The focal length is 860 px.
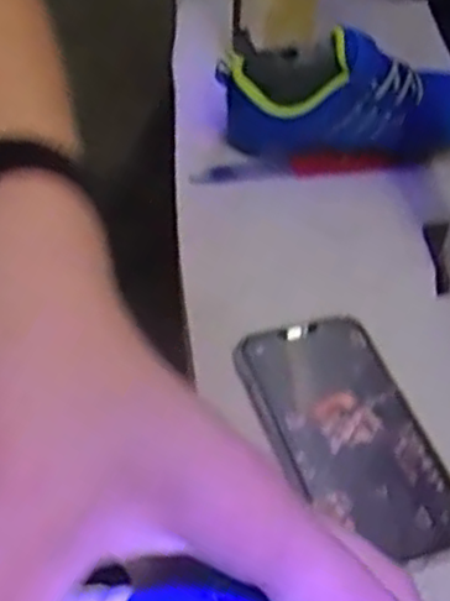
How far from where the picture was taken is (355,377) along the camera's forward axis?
1.643 feet

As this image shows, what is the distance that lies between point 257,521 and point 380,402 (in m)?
0.295

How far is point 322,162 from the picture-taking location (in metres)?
0.645

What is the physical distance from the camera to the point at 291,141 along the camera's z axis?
638mm

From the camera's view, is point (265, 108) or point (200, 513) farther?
point (265, 108)

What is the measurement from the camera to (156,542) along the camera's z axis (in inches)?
7.89

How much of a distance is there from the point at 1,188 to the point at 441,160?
454mm

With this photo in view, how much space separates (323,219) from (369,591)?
450 mm

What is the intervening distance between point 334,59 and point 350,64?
1.8 centimetres

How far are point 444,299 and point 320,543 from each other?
387 millimetres

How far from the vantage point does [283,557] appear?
198mm

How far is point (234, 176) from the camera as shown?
643mm

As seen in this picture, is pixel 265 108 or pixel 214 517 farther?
pixel 265 108

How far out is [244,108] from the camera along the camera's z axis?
2.067ft

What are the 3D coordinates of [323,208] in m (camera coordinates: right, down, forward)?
(0.072, -0.067, 0.627)

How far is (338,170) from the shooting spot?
0.650 meters

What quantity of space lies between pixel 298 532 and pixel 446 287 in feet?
1.270

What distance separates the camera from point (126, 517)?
0.198 m

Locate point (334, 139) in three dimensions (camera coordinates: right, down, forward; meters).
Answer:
(0.080, -0.117, 0.631)

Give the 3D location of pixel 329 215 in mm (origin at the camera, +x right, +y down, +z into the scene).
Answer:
(76, -61, 623)
